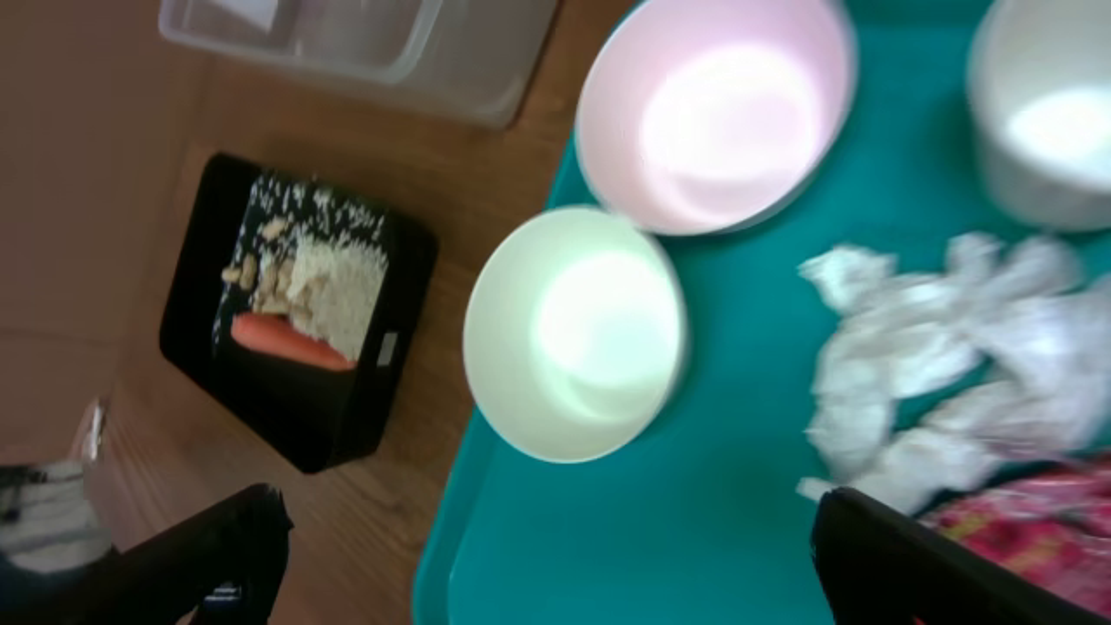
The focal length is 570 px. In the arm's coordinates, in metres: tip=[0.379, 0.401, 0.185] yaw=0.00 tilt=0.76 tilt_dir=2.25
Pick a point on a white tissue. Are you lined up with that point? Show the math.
White tissue: pixel (927, 322)
Spot straight below the gripper: (764, 437)
Offset right in the image ≈ 0.065 m
Offset up in the image ≈ 0.046 m
Image right, in the arm's axes = (cos(yaw), sin(yaw)) = (cos(0.00), sin(0.00)) = (1.000, 0.000)
Image up, in the arm's axes = (-sin(yaw), cos(yaw)) = (0.000, 1.000)
Move = offset right × image right + offset up × image up = 0.065 × (1.000, 0.000) + 0.046 × (0.000, 1.000) = (0.065, 0.046) m
Target = tip + move = (0.379, 0.401) + (0.065, 0.046) = (0.444, 0.447) m
Length of the move = √(0.065² + 0.046²) = 0.080 m
Lined up (within 0.02 m)? 0.080 ≥ 0.02, so no
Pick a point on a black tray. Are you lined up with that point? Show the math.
Black tray: pixel (315, 408)
Spot straight below the gripper: (764, 437)
Offset right in the image ≈ -0.328 m
Offset up in the image ≈ 0.005 m
Image right, in the arm's axes = (cos(yaw), sin(yaw)) = (cos(0.00), sin(0.00)) = (1.000, 0.000)
Image up, in the arm's axes = (-sin(yaw), cos(yaw)) = (0.000, 1.000)
Move = offset right × image right + offset up × image up = -0.328 × (1.000, 0.000) + 0.005 × (0.000, 1.000) = (-0.328, 0.005) m
Target = tip + move = (0.379, 0.401) + (-0.328, 0.005) = (0.051, 0.406) m
Length of the move = √((-0.328)² + 0.005²) = 0.328 m
Lined up (within 0.02 m)? 0.328 ≥ 0.02, so no
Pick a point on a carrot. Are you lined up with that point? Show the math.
Carrot: pixel (264, 332)
Spot straight below the gripper: (764, 437)
Offset right in the image ≈ -0.365 m
Offset up in the image ≈ 0.064 m
Image right, in the arm's axes = (cos(yaw), sin(yaw)) = (cos(0.00), sin(0.00)) = (1.000, 0.000)
Image up, in the arm's axes = (-sin(yaw), cos(yaw)) = (0.000, 1.000)
Move = offset right × image right + offset up × image up = -0.365 × (1.000, 0.000) + 0.064 × (0.000, 1.000) = (-0.365, 0.064) m
Target = tip + move = (0.379, 0.401) + (-0.365, 0.064) = (0.014, 0.465) m
Length of the move = √((-0.365)² + 0.064²) = 0.371 m
Lined up (within 0.02 m)? 0.371 ≥ 0.02, so no
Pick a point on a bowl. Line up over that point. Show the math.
Bowl: pixel (577, 313)
Spot straight below the gripper: (764, 437)
Offset right in the image ≈ -0.094 m
Offset up in the image ≈ 0.062 m
Image right, in the arm's axes = (cos(yaw), sin(yaw)) = (cos(0.00), sin(0.00)) = (1.000, 0.000)
Image up, in the arm's axes = (-sin(yaw), cos(yaw)) = (0.000, 1.000)
Move = offset right × image right + offset up × image up = -0.094 × (1.000, 0.000) + 0.062 × (0.000, 1.000) = (-0.094, 0.062) m
Target = tip + move = (0.379, 0.401) + (-0.094, 0.062) = (0.285, 0.463) m
Length of the move = √((-0.094)² + 0.062²) = 0.113 m
Lined up before the move (within 0.02 m)? 0.113 ≥ 0.02, so no
